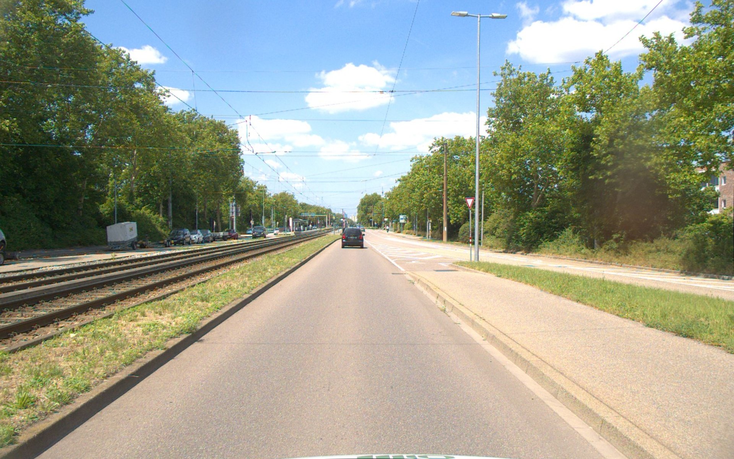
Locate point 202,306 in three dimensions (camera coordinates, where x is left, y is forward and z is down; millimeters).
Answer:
(2836, 10253, 1279)

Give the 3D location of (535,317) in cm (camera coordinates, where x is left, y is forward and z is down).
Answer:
(-246, 934, 132)

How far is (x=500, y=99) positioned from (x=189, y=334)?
4086 centimetres

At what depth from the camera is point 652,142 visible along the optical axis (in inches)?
1310

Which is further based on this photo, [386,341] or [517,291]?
[517,291]

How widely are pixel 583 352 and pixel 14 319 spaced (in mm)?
9172

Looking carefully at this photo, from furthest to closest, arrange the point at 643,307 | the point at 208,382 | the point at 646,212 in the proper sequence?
1. the point at 646,212
2. the point at 643,307
3. the point at 208,382

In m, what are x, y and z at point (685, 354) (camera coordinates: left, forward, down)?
(-3.30, 6.52, 1.29)

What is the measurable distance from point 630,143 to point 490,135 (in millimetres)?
17369

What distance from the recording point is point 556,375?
5.97 metres

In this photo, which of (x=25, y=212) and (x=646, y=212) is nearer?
(x=646, y=212)

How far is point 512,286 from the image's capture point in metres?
14.0

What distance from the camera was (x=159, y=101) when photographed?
2478 inches

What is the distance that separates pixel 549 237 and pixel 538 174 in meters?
8.29

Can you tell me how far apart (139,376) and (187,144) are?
73.9 metres

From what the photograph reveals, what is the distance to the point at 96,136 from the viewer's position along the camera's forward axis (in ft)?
173

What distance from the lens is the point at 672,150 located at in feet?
105

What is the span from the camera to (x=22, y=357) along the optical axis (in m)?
6.44

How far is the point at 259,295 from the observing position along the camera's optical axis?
13745 mm

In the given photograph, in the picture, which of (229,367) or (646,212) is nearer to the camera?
(229,367)

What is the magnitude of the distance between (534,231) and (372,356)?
1591 inches

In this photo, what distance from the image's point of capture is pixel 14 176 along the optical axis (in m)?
42.9

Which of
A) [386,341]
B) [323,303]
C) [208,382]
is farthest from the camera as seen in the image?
[323,303]
